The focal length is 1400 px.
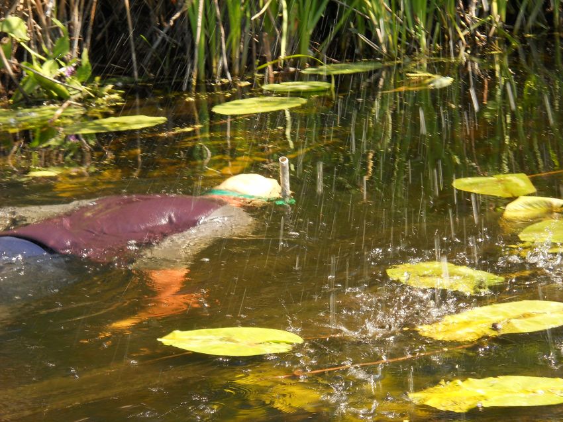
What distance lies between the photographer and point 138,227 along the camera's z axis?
16.1 feet

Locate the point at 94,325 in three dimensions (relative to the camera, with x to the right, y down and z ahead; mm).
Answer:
(-522, 320, 3906)

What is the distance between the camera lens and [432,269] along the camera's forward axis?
4289 mm

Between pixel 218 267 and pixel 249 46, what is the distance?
21.0 ft

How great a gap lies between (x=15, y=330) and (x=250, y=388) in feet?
3.16

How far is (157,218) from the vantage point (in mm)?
5023

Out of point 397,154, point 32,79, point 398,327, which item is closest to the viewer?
point 398,327

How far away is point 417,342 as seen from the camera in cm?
350

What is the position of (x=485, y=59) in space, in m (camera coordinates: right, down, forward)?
(1.65, -1.23, 11.37)

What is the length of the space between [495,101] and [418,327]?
521 cm

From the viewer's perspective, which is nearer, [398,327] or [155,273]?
[398,327]

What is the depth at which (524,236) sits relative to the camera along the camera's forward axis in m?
4.71

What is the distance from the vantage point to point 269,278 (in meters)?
4.50

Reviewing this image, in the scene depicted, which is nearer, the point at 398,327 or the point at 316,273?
the point at 398,327

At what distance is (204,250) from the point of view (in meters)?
5.01

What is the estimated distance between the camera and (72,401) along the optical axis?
3078mm

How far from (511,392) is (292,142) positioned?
465 centimetres

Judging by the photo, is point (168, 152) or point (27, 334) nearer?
point (27, 334)

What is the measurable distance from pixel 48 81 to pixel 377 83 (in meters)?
2.46

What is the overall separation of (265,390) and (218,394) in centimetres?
11

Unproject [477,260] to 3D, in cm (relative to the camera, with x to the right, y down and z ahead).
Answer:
(63, 16, 452)

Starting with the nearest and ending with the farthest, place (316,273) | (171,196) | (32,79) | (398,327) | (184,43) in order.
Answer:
(398,327) < (316,273) < (171,196) < (32,79) < (184,43)

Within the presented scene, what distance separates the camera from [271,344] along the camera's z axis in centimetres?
336
